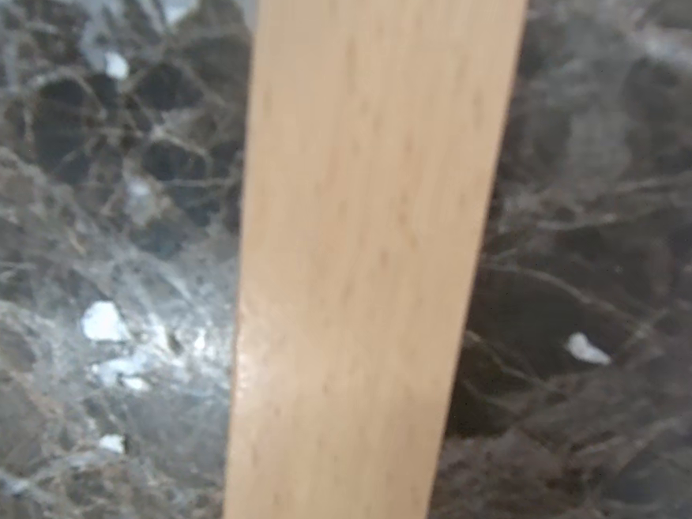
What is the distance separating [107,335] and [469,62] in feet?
0.22

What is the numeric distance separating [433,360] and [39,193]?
6.5cm

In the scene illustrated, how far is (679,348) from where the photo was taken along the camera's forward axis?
7.7 centimetres

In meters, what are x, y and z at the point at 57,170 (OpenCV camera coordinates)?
(-0.043, -0.012, 0.085)

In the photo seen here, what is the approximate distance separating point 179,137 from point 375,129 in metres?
0.03

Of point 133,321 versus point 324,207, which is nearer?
point 324,207

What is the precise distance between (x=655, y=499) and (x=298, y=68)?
81mm

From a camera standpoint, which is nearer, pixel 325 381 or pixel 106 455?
pixel 325 381

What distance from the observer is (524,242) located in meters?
0.08

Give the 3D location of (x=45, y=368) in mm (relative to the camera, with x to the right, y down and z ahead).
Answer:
(-51, 18, 90)

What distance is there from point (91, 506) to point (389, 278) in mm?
71

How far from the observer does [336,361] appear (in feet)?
0.23

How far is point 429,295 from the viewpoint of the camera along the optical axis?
67 millimetres

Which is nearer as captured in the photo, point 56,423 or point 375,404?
point 375,404

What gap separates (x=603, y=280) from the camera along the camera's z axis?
7.7 centimetres

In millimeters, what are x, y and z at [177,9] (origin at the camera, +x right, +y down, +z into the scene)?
(-23, -31, 79)

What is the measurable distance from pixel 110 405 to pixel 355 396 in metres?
0.05

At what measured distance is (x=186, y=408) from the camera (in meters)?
0.09

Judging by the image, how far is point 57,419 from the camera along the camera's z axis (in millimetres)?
92

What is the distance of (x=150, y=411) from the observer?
0.09 metres

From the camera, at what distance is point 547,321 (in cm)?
7.9
